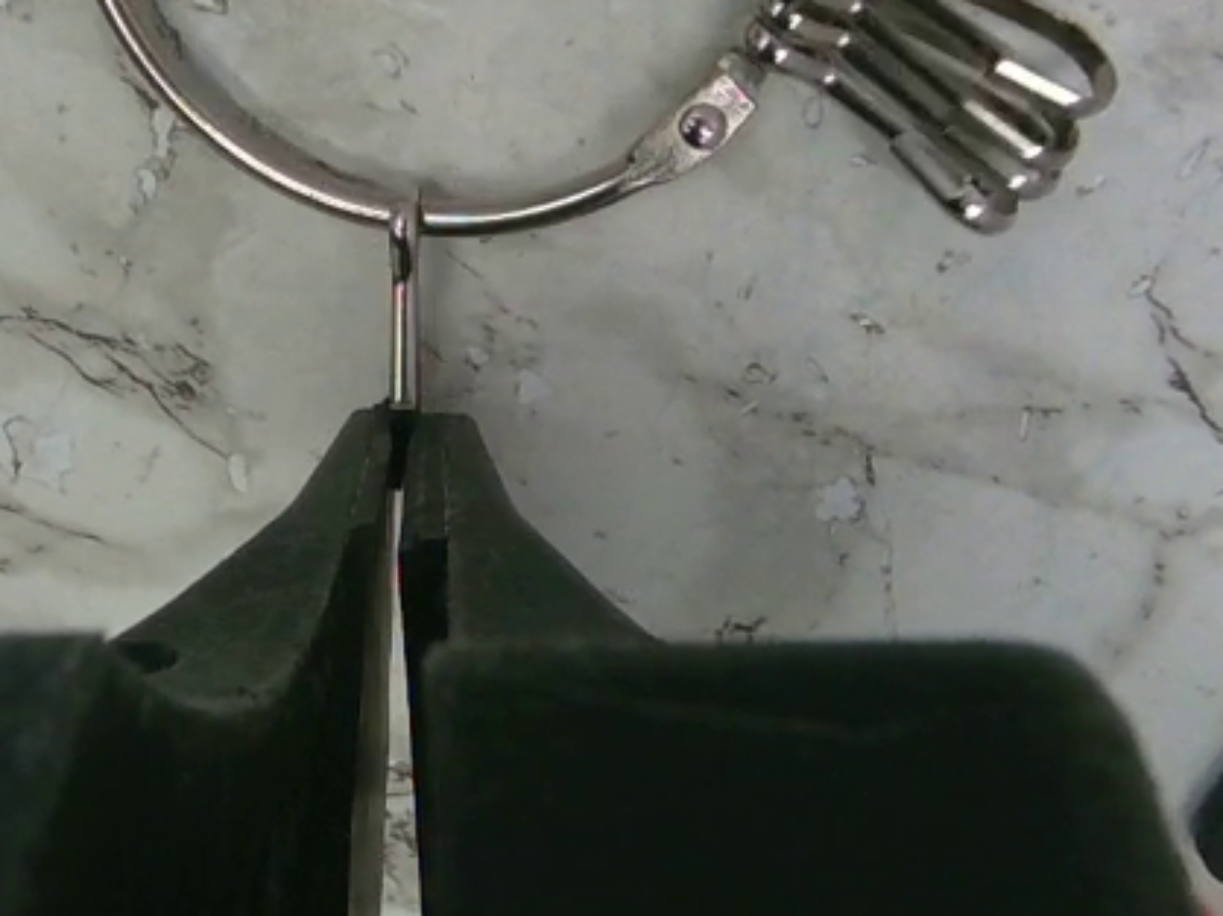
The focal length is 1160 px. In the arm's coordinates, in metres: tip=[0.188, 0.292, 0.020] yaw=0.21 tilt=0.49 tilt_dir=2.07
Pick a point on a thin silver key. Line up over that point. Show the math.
Thin silver key: at (402, 320)
Spot straight below the gripper: (417, 407)
Error right in the picture ≈ -0.001 m
Error up in the picture ≈ 0.015 m
Picture right, in the arm's axes = (cos(yaw), sin(yaw)) = (cos(0.21), sin(0.21)) = (0.978, 0.208)
Picture up, in the arm's axes = (-sin(yaw), cos(yaw)) = (-0.208, 0.978)
Move = error right × picture right + error up × picture up = -0.001 × (0.978, 0.208) + 0.015 × (-0.208, 0.978) = (-0.004, 0.014) m
New position = tip + move = (0.188, 0.292) + (-0.004, 0.014) = (0.184, 0.306) m
Length of the move = √((-0.004)² + 0.014²) = 0.015 m
Lined up before the move (within 0.02 m)? 0.015 < 0.02, so yes
